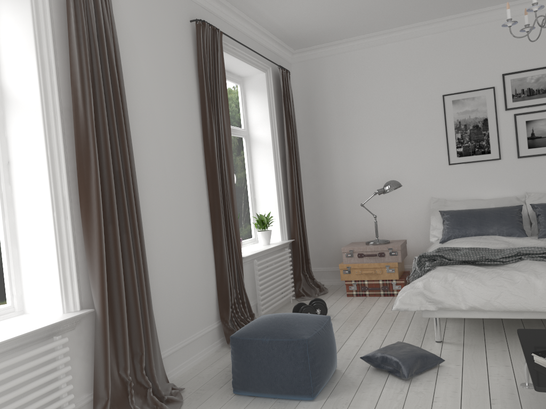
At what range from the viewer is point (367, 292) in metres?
5.19

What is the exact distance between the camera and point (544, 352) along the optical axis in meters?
2.19

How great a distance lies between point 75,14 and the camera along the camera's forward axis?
2.62m

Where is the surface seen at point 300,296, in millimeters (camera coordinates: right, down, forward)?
(313, 1048, 5386)

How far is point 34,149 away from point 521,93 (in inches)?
191

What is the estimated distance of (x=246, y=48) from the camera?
4.89m

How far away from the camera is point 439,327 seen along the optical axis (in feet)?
11.5

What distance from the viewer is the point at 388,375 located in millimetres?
2987

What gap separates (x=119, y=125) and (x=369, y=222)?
3.78 m

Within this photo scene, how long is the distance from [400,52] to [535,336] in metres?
3.98

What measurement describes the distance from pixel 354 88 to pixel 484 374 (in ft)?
12.7

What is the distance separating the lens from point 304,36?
5524 millimetres

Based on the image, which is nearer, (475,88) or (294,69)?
(475,88)

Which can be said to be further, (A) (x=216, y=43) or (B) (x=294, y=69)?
(B) (x=294, y=69)

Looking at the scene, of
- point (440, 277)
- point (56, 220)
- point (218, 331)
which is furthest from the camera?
point (218, 331)

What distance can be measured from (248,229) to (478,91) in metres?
3.01

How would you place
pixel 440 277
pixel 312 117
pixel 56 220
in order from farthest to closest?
1. pixel 312 117
2. pixel 440 277
3. pixel 56 220

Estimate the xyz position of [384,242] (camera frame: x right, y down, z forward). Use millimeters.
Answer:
(1229, 422, 5228)

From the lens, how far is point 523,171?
518 centimetres

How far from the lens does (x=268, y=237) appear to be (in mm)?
5171

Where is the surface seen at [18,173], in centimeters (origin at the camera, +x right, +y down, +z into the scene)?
(-139, -17, 258)

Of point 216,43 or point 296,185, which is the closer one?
point 216,43

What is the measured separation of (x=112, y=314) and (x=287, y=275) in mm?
2671
